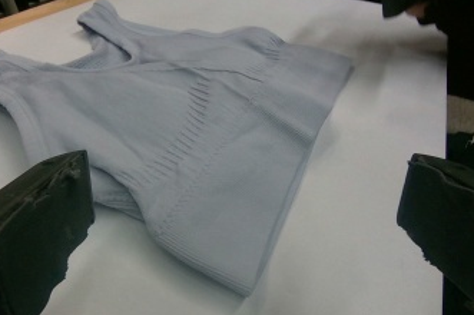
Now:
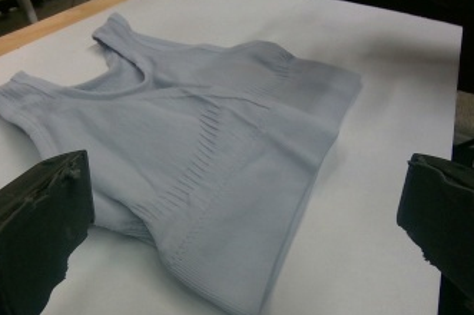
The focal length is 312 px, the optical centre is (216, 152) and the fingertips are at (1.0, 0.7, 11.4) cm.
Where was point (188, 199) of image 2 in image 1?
[177, 169]
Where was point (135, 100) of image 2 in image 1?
[120, 73]
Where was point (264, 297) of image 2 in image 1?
[260, 267]
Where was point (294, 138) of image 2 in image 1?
[287, 110]
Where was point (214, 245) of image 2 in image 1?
[205, 214]
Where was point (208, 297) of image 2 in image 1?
[198, 266]
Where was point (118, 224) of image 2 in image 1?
[100, 193]
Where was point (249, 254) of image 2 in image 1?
[243, 224]
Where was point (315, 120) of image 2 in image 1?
[309, 95]
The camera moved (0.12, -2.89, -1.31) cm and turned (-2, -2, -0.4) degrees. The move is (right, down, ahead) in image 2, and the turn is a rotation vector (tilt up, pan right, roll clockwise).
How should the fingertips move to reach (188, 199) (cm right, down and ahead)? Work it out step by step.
Same point in image 1: (177, 169)
Lens distortion: small
Without the rotation = (177, 169) rotated by (2, 2, 0.4) degrees = (188, 158)
Shift in y = 158 - 199 = -41 px
Pixels from centre = 158 - 152 = 6 px
Depth = (focal length × move down - pixels from centre × move ahead) / shift = (312 × (-2.89) - 6 × (-1.31)) / (-41) = (-901.68 - (-7.86)) / (-41) = -893.82 / (-41) = 21.8 cm
Right of the camera = (x - centre x) × depth / focal length = (188 - 216) × 21.8 / 312 = -2.0 cm
Down from the camera = (y - centre y) × depth / focal length = (199 - 152) × 21.8 / 312 = 3.3 cm
From the fingertips = (right, down, depth) - fingertips = (-2.0, 3.3, 21.8) - (1.0, 0.7, 11.4) = (-3.0, 2.6, 10.4) cm
Between the fingers? no
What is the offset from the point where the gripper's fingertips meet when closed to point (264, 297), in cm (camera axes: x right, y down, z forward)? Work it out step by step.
Same point in image 1: (260, 267)
Lens distortion: small
Without the rotation = (260, 267) rotated by (2, 2, 0.4) degrees = (270, 256)
Shift in y = 256 - 297 = -41 px
Pixels from centre = 256 - 152 = 104 px
Depth = (focal length × move down - pixels from centre × move ahead) / shift = (312 × (-2.89) - 104 × (-1.31)) / (-41) = (-901.68 - (-136.24)) / (-41) = -765.44 / (-41) = 18.7 cm
Right of the camera = (x - centre x) × depth / focal length = (264 - 216) × 18.7 / 312 = 2.9 cm
Down from the camera = (y - centre y) × depth / focal length = (297 - 152) × 18.7 / 312 = 8.7 cm
From the fingertips = (right, down, depth) - fingertips = (2.9, 8.7, 18.7) - (1.0, 0.7, 11.4) = (1.9, 8.0, 7.3) cm
Between the fingers? no
